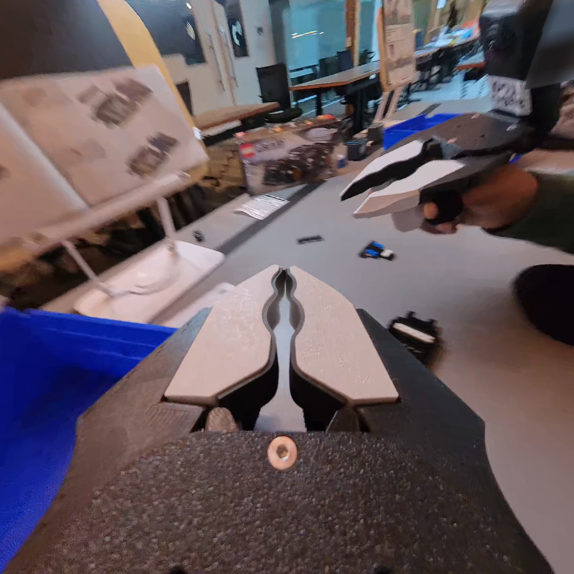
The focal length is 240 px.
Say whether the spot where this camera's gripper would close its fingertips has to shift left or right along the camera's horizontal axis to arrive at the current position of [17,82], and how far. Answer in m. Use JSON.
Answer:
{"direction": "left", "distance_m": 0.270}

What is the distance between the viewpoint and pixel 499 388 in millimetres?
235

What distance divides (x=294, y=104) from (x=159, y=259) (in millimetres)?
4842

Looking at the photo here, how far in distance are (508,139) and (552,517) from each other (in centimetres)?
28.1

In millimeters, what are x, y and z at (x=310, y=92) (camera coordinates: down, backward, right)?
(-2547, -3154, 307)

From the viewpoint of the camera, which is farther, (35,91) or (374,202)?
(35,91)

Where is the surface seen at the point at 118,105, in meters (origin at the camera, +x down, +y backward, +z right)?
(-0.225, -0.299, -0.209)

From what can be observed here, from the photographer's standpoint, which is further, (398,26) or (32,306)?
(32,306)

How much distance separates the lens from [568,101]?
619 mm

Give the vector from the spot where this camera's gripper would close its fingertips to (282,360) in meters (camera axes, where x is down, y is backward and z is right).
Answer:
(0.097, -0.146, -0.004)

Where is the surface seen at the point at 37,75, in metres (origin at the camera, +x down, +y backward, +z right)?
(-0.224, -0.255, -0.264)

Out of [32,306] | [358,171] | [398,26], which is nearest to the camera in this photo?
[358,171]

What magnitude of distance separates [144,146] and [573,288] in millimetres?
560

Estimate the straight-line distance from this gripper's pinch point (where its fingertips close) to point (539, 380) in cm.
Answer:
28.1

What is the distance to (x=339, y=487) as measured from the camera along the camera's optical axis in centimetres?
4.4

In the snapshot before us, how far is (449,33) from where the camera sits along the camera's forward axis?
4937 millimetres

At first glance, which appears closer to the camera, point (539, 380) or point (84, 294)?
point (539, 380)

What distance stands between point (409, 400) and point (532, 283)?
1.200ft

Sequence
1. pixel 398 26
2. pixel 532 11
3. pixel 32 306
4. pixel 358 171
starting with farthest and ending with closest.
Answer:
1. pixel 32 306
2. pixel 398 26
3. pixel 358 171
4. pixel 532 11

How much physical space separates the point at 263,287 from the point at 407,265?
34.4cm

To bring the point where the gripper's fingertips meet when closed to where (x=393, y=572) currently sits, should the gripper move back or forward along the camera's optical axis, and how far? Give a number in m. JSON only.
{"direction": "back", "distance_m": 0.107}

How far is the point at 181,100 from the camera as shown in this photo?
370mm

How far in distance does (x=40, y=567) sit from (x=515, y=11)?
302 millimetres

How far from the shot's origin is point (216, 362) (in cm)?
7.2

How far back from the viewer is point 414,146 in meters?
0.239

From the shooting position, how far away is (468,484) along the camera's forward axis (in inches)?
1.90

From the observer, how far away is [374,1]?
190.95 inches
